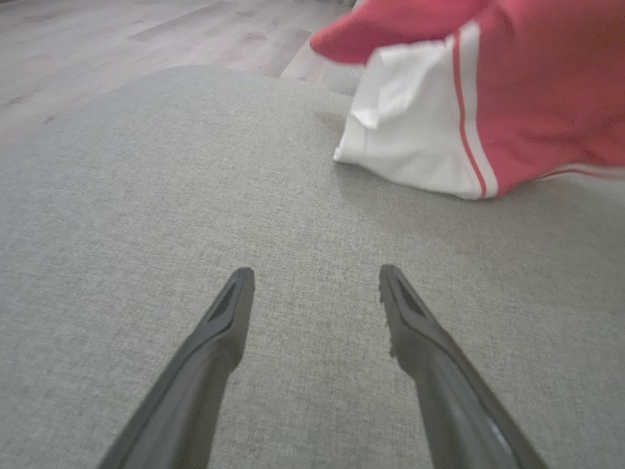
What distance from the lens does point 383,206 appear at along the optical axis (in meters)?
0.226

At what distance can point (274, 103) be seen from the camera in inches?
13.08

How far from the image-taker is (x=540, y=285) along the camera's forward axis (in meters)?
0.194

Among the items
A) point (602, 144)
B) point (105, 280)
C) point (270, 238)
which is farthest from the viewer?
point (602, 144)

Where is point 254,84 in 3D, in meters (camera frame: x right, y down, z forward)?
(-0.066, -0.173, 0.374)

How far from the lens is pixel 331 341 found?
0.153m

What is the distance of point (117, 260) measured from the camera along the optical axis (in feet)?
0.550

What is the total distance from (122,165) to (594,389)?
0.315 meters

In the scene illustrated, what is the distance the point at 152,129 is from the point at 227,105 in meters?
0.079

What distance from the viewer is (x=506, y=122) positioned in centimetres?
21.9

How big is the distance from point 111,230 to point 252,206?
0.082 m

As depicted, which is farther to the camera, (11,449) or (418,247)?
(418,247)

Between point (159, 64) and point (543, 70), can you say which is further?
point (159, 64)

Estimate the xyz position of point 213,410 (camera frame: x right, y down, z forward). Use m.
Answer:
(-0.022, 0.040, 0.070)

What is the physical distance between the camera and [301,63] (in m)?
1.621

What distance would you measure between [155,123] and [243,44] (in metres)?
1.662

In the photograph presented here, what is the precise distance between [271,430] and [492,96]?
233 mm

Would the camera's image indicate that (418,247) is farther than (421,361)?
Yes

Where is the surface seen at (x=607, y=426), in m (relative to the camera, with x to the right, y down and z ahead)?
(0.144, 0.094, 0.143)

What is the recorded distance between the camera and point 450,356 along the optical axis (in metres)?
0.070

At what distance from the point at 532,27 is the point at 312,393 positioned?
0.744ft

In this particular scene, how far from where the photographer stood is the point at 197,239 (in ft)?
0.601

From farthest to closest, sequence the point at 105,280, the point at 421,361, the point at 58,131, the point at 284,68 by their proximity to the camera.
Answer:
the point at 284,68 > the point at 58,131 > the point at 105,280 > the point at 421,361
